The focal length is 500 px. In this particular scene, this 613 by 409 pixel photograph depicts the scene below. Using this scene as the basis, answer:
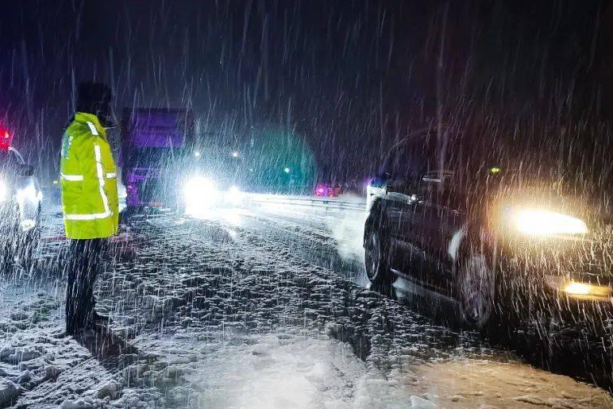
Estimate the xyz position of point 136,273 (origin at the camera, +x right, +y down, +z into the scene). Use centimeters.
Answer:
(-237, 97, 691)

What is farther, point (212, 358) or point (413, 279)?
point (413, 279)

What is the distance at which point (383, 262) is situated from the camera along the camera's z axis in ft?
21.0

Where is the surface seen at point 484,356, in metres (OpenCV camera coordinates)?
(1.42, 1.21, 4.01)

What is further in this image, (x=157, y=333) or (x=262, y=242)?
(x=262, y=242)

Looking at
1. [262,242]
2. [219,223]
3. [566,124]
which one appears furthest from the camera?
[219,223]

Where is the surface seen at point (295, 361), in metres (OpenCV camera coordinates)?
(-0.08, 1.17, 3.69)

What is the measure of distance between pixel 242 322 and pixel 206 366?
112cm

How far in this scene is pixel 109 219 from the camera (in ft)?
14.8

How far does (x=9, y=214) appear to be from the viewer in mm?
7230

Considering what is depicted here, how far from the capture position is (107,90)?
4658 millimetres

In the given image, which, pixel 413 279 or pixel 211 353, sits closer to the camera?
pixel 211 353

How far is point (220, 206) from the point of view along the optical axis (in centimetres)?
3047

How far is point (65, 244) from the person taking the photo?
9707mm

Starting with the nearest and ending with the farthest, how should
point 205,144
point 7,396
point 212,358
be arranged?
point 7,396, point 212,358, point 205,144

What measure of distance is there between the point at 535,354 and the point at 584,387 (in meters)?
0.65

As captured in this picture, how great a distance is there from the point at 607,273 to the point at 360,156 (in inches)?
2836

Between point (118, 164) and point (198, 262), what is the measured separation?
14822 millimetres

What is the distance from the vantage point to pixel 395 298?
5919 millimetres

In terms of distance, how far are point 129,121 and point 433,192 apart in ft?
59.6

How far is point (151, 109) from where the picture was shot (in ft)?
69.7

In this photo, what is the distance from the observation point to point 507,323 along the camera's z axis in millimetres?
4441

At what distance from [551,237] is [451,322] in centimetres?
132
